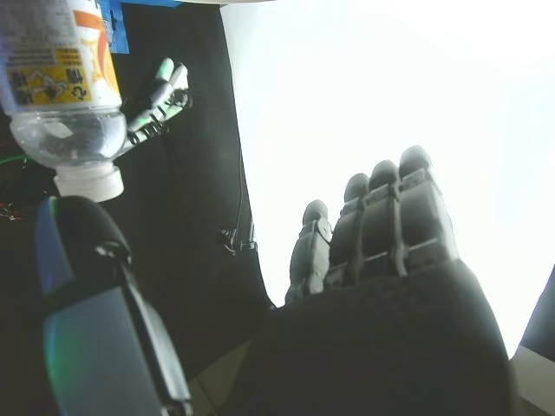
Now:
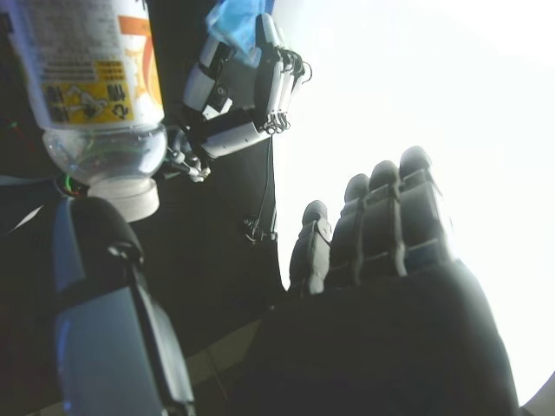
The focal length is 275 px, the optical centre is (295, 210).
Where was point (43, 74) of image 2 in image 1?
[9, 62]
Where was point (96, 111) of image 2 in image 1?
[57, 92]
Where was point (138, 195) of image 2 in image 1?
[101, 177]
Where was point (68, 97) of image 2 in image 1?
[31, 80]
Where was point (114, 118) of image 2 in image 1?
[74, 98]
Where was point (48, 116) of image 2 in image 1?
[13, 99]
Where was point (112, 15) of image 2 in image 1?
[67, 9]
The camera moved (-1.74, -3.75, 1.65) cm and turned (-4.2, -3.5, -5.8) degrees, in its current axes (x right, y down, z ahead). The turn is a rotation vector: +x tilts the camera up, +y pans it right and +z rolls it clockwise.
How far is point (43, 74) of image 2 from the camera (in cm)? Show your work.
In image 1: (9, 62)
Lens distortion: too large to triangulate
Estimated depth ≈ 10.8 cm
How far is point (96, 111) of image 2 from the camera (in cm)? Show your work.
In image 1: (57, 92)
Lens distortion: too large to triangulate
Estimated depth ≈ 11.9 cm
